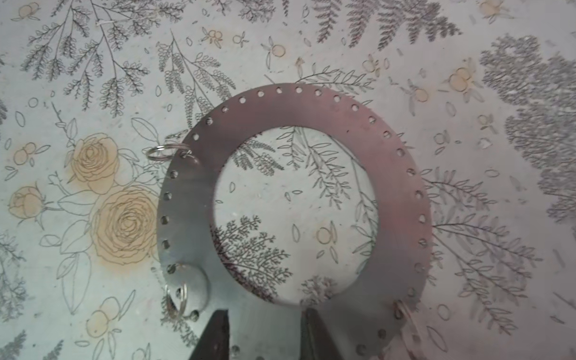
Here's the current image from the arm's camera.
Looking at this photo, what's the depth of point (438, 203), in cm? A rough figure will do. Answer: Roughly 17 centimetres
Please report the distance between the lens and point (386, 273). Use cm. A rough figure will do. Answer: Roughly 16 centimetres
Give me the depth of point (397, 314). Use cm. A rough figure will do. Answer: Roughly 16 centimetres
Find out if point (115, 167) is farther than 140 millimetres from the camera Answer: Yes
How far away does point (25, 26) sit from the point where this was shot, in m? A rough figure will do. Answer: Roughly 0.19 metres
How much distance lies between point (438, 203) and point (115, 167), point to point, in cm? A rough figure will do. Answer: Roughly 17 centimetres
